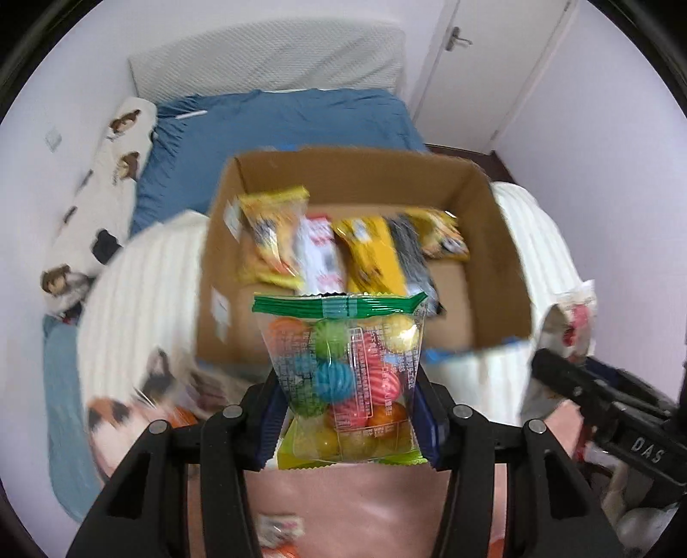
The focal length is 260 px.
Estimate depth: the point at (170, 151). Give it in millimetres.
858 millimetres
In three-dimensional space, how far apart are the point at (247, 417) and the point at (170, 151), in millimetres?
1254 millimetres
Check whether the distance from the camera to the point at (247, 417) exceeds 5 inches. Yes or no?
No
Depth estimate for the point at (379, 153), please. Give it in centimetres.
28.9 centimetres
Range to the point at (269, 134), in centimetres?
95.1 centimetres
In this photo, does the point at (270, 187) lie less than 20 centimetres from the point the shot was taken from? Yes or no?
No
